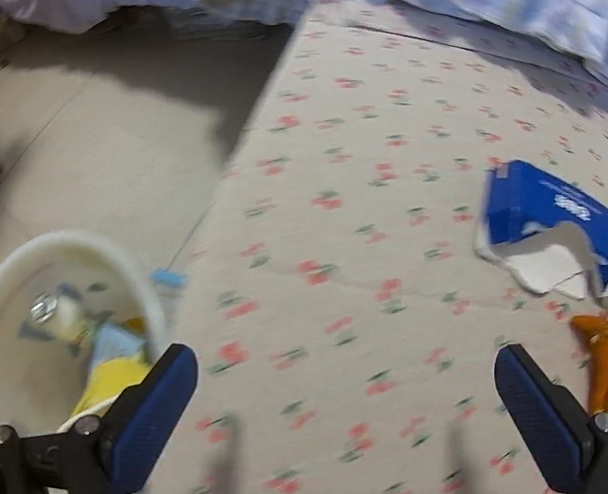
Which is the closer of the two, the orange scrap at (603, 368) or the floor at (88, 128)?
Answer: the orange scrap
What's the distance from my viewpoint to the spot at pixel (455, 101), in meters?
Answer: approx. 0.249 m
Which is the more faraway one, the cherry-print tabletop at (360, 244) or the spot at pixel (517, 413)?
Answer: the cherry-print tabletop at (360, 244)
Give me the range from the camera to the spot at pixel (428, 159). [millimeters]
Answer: approx. 223 mm
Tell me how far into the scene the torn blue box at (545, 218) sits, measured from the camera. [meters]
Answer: approx. 0.177 m
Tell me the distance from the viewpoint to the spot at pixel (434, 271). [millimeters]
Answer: approx. 189 mm
